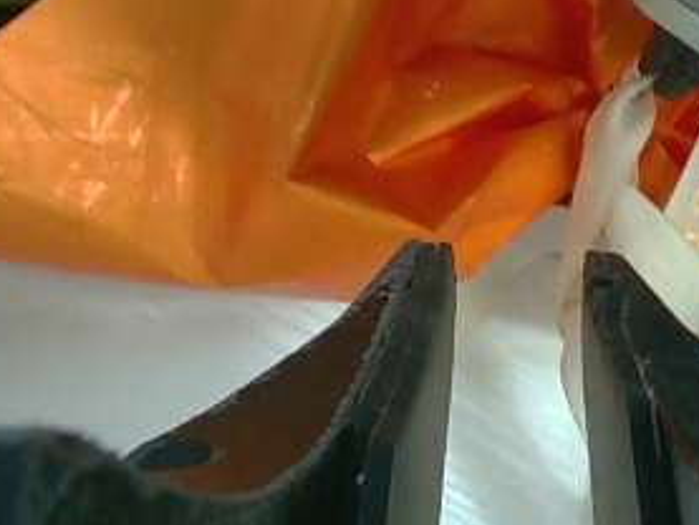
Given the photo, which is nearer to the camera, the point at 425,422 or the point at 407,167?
the point at 425,422

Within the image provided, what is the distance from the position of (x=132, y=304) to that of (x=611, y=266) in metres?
0.17

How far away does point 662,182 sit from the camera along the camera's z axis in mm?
250

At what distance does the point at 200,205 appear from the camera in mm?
200

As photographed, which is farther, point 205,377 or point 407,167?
point 205,377

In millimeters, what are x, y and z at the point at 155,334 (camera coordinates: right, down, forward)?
(-49, 18, 275)

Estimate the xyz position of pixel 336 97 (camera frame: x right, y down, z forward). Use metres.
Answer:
(-0.002, -0.033, 0.202)

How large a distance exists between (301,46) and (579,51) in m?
0.09

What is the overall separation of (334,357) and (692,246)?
0.541ft

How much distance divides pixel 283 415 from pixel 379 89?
0.15m

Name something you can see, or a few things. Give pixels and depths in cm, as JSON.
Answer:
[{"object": "orange paper", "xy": [354, 18], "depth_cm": 19.4}]

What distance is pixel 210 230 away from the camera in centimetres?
20.1

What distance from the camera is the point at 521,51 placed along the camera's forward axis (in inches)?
9.92

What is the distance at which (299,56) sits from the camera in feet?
0.63

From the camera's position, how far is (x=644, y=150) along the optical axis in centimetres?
25.1

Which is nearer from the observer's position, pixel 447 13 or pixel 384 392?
pixel 384 392

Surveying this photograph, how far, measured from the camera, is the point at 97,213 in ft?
0.64

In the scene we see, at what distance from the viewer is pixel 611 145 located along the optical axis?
0.24 m
